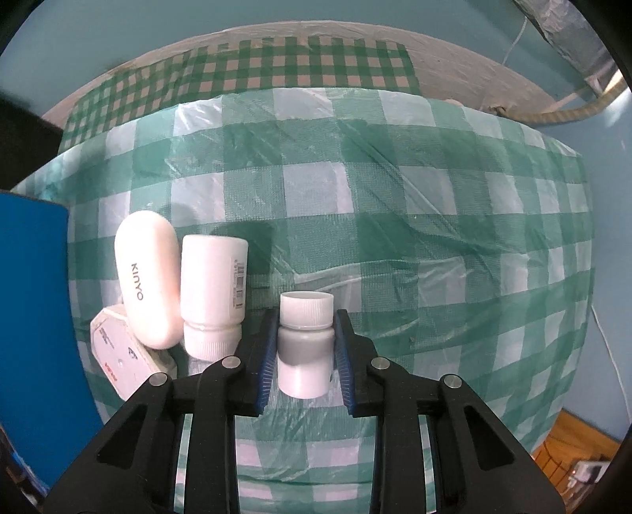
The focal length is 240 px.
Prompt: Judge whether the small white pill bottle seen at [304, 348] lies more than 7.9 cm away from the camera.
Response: Yes

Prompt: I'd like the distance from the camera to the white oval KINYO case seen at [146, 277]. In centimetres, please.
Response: Roughly 10.1 cm.

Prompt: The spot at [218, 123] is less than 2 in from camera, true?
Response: No

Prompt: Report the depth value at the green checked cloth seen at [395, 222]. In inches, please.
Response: Close to 5.0 in.

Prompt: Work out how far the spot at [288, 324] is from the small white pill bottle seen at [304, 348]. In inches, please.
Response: Looks like 0.5 in.

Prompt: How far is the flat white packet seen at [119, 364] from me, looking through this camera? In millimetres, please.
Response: The depth is 105 mm.

